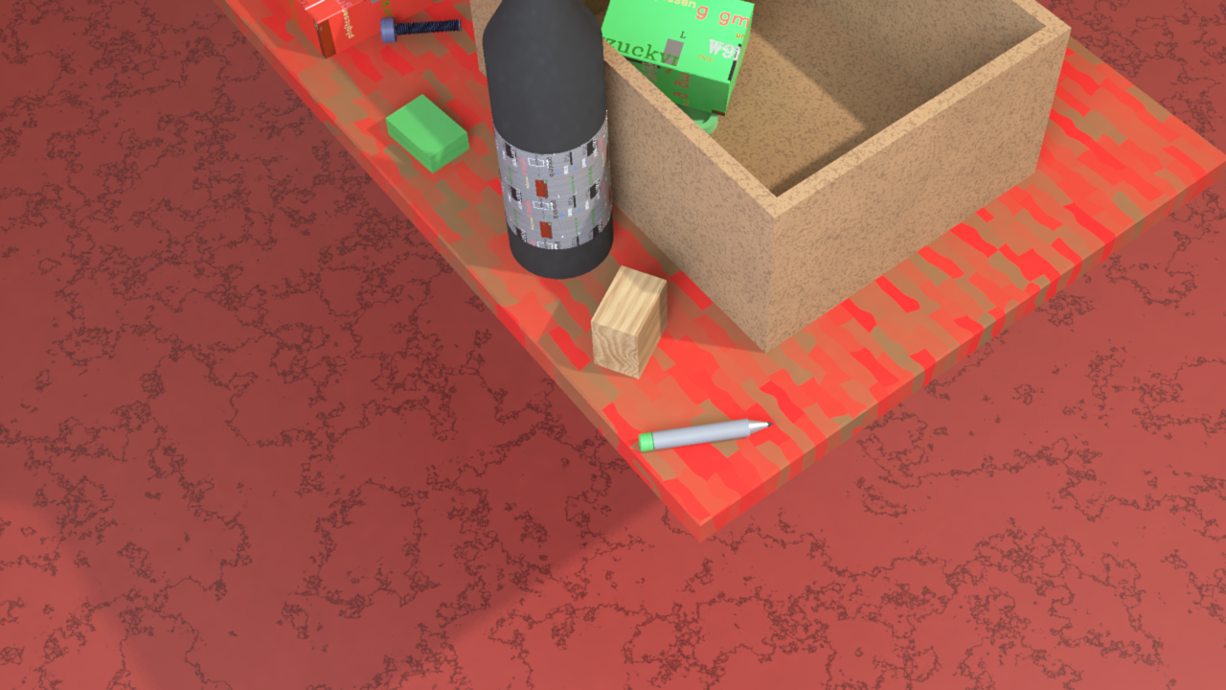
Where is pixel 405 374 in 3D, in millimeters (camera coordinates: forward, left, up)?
(2136, 258, -36)

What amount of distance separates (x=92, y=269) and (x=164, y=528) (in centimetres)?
41.8

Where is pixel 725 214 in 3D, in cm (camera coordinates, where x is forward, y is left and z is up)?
(128.9, -8.5, 9.8)

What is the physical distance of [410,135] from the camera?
1483 millimetres

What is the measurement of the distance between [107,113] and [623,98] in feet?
4.28

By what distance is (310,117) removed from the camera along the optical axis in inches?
94.13

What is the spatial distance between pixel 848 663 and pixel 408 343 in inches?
26.88

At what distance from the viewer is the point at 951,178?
1.37 m

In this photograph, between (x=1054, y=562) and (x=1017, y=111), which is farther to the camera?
(x=1054, y=562)

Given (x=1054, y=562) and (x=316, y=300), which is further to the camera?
(x=316, y=300)

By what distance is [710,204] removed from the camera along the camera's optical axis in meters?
1.30

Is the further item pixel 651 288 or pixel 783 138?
pixel 783 138

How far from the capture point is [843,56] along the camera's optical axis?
60.78 inches

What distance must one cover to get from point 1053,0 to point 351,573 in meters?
1.30

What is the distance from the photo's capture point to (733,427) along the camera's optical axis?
130.9 cm

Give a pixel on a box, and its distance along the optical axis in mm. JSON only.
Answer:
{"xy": [683, 46], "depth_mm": 1446}

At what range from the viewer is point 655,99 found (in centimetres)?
129.5

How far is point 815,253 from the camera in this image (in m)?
1.30
